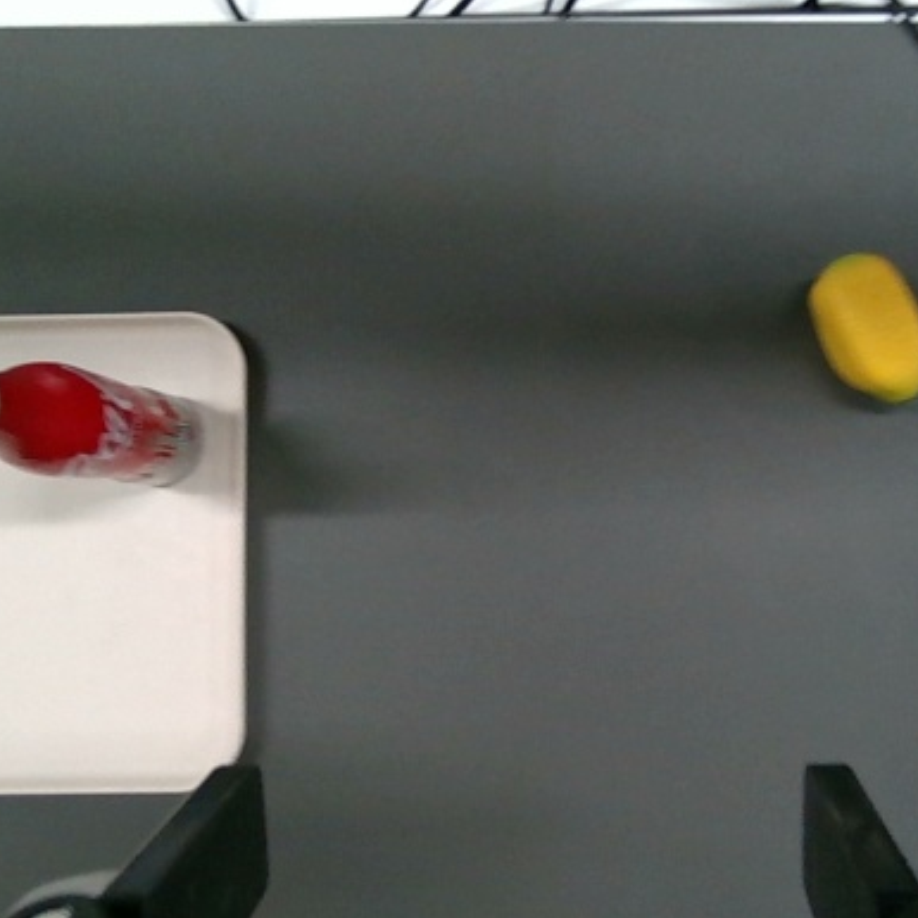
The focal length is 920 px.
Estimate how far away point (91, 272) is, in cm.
53.2
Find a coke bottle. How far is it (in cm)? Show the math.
Pixel: (65, 419)
Opposite edges: (33, 469), (59, 365)
Span in pixels = sqrt((59 - 33)^2 + (469 - 365)^2) = 107 px
True span ≈ 4.7 cm
Distance = focal length * true span / span in pixels = 920 * 4.7 / 107 = 40.4 cm
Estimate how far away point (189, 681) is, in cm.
51.5
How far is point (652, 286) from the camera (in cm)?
53.4
